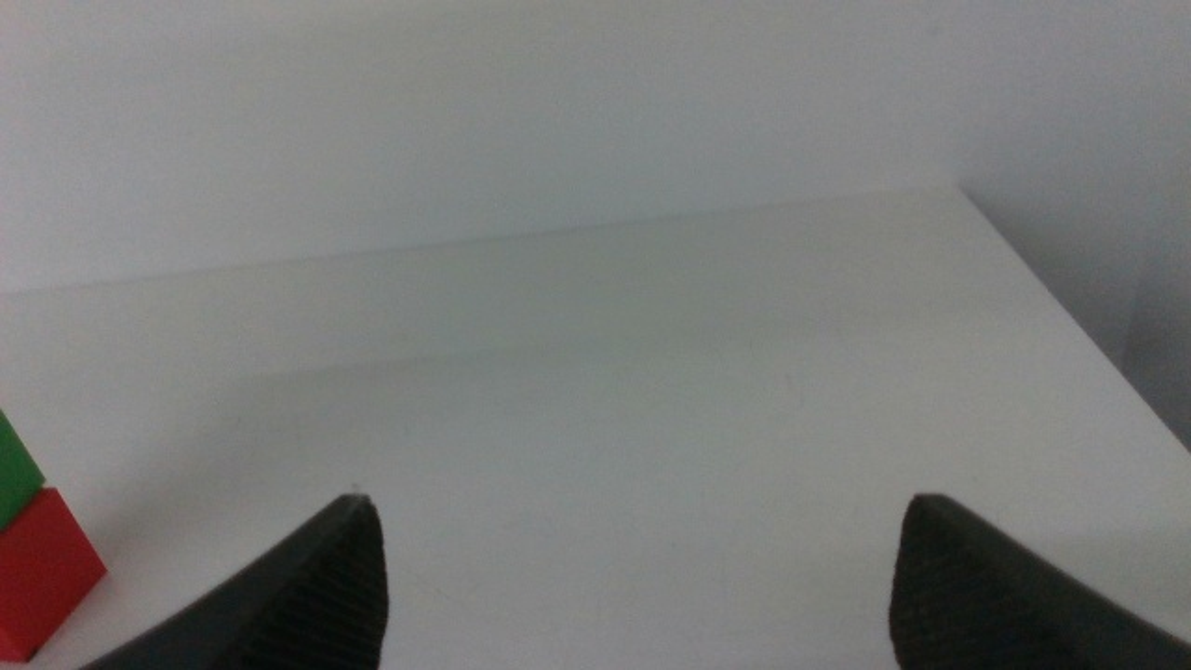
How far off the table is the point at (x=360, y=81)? 11.7 centimeters
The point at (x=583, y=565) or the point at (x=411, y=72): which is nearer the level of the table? the point at (x=583, y=565)
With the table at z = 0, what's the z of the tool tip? 16.8 centimeters
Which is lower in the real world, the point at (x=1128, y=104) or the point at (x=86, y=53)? the point at (x=1128, y=104)
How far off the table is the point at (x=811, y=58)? 10.0 centimeters
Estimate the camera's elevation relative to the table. 25.8 centimeters
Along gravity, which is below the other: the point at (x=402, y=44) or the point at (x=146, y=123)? the point at (x=146, y=123)
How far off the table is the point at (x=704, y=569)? 0.0 centimeters
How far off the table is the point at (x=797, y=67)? 9.5 centimeters
